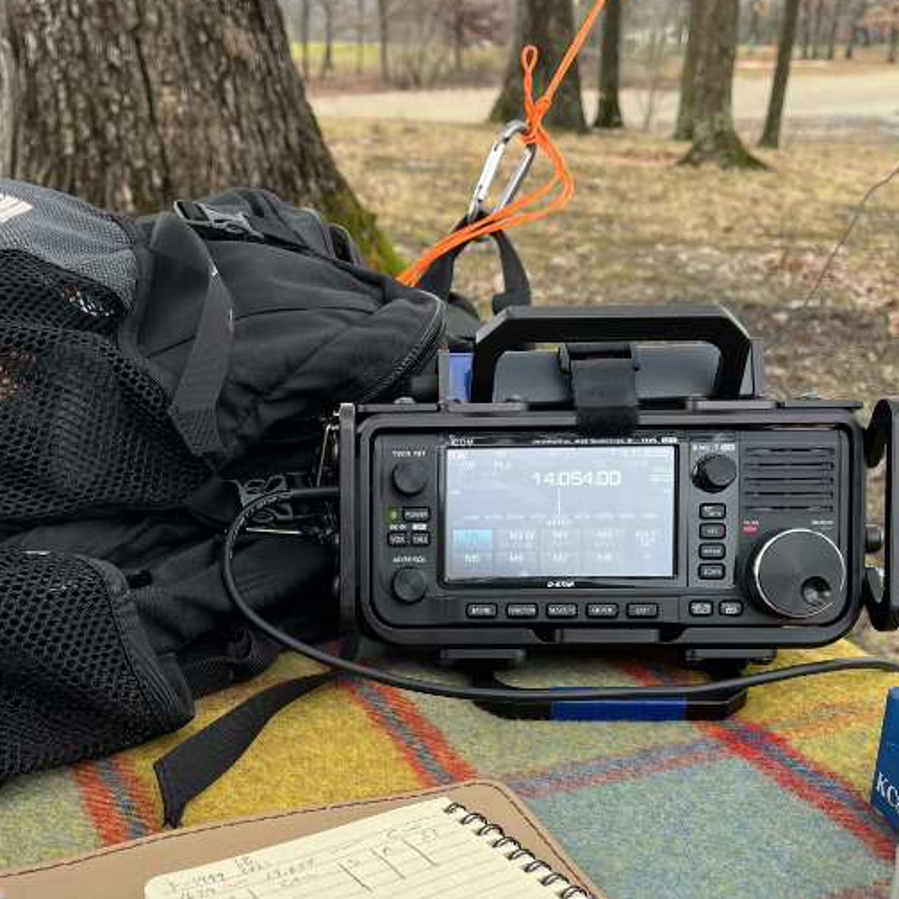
Give me the depth of the carabiner near (493, 172). [mm]
763 mm

